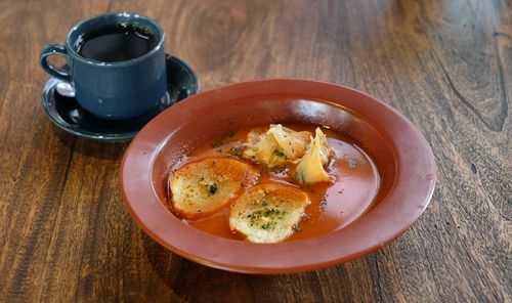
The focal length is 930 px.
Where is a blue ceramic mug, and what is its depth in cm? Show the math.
Location: (113, 76)
Endpoints: (41, 52), (166, 84)
Apparent size = √((166 − 41)² + (84 − 52)²) = 129 px
True size ≈ 11.7 cm
Distance from the camera = focal length × true size / apparent size = 930 × 11.7 / 129 = 84.3 cm
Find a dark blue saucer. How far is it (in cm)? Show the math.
Location: (120, 127)
Endpoints: (52, 121), (198, 86)
Apparent size = √((198 − 52)² + (121 − 86)²) = 150 px
True size ≈ 14.0 cm
Distance from the camera = focal length × true size / apparent size = 930 × 14.0 / 150 = 86.8 cm
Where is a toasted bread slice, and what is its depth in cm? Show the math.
Location: (209, 184)
Endpoints: (171, 201), (253, 168)
Apparent size = √((253 − 171)² + (201 − 168)²) = 88 px
True size ≈ 7.0 cm
Distance from the camera = focal length × true size / apparent size = 930 × 7.0 / 88 = 74.0 cm
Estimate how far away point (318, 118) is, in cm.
81.1
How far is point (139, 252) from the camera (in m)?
0.73
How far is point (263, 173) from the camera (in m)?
0.76
